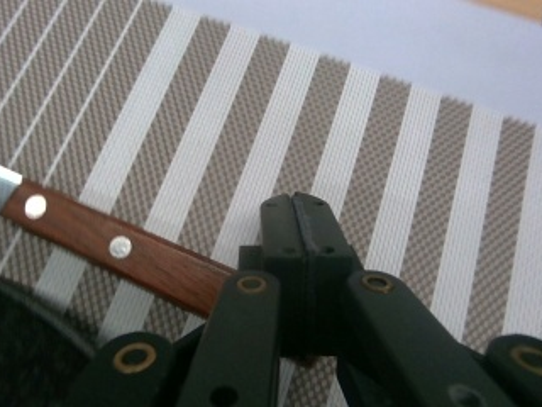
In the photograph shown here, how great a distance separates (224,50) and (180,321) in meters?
0.09

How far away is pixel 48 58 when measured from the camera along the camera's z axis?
123mm

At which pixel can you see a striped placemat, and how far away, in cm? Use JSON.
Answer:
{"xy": [373, 153], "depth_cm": 12.4}

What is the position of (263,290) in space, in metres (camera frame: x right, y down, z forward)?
(-0.001, 0.016, 0.067)

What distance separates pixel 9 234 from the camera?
10.7 centimetres

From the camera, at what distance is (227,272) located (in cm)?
8.9

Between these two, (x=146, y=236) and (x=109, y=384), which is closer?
(x=109, y=384)

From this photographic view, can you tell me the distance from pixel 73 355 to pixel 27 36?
0.361 feet

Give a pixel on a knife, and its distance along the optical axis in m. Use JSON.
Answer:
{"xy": [119, 246], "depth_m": 0.098}

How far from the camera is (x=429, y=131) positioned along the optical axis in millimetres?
128

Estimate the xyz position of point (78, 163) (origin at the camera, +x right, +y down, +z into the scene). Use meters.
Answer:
(-0.061, -0.013, 0.114)

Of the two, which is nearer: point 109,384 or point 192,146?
point 109,384

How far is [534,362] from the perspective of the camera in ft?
0.18

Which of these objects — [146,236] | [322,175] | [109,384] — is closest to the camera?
[109,384]

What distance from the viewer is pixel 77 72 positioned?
12.2cm

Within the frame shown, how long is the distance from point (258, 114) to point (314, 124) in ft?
0.06

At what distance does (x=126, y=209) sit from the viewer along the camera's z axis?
0.368 feet

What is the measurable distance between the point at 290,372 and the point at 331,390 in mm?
13

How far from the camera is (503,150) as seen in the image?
0.424 ft
